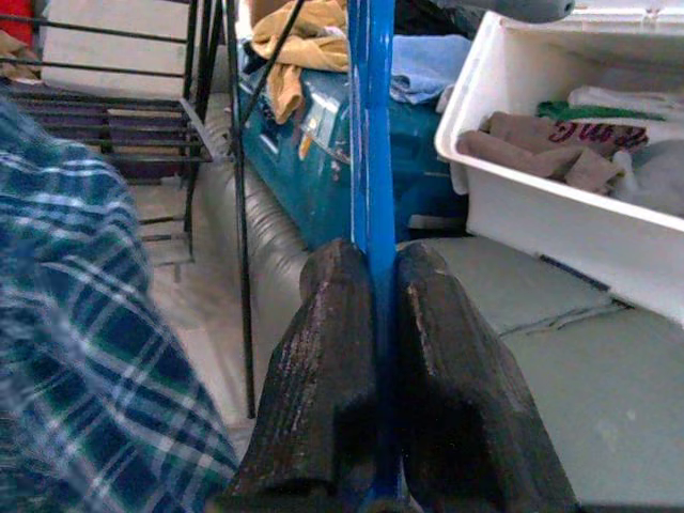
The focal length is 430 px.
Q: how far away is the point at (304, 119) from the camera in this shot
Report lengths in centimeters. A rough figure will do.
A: 68 centimeters
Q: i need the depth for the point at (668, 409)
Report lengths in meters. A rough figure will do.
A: 0.35 meters
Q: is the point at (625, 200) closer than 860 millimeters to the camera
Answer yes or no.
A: Yes
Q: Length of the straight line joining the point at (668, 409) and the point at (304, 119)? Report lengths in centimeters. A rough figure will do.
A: 58 centimeters
